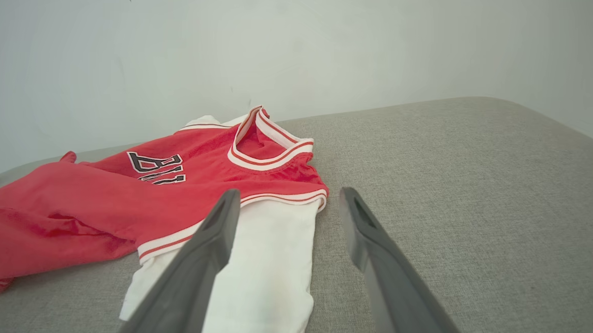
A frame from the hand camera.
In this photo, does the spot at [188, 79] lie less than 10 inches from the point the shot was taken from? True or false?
False

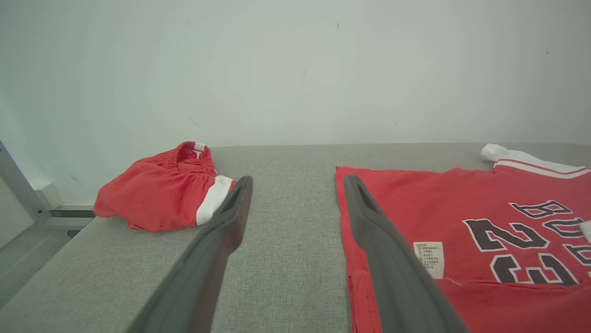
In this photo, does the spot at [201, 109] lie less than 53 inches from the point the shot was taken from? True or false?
True

